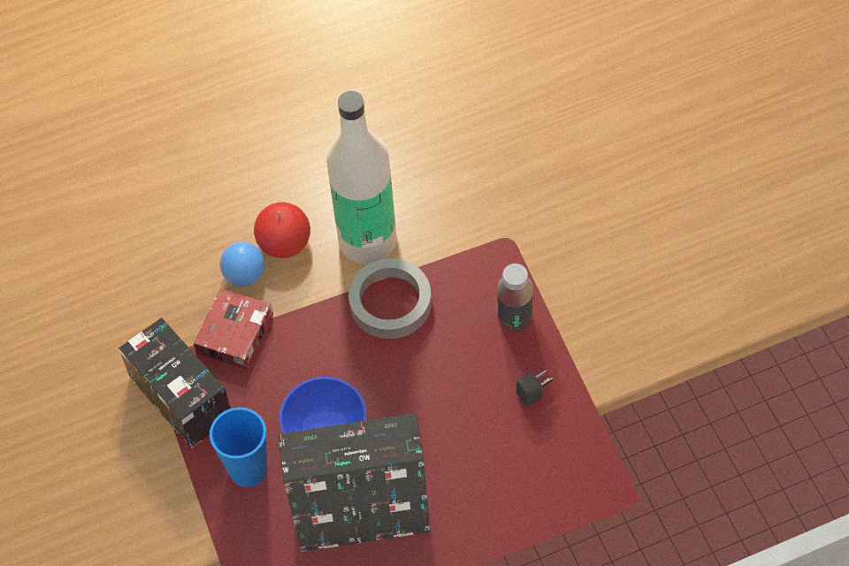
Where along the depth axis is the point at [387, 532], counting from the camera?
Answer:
2.15 metres.
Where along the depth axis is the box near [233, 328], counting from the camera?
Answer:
2.28 metres.
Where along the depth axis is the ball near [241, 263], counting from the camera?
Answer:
2.30 metres.
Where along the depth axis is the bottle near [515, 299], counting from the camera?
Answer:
2.23 metres.
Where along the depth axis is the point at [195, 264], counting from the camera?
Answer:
2.36 metres.
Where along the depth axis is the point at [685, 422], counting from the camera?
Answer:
2.98 metres.
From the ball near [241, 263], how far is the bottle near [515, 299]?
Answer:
0.35 metres.
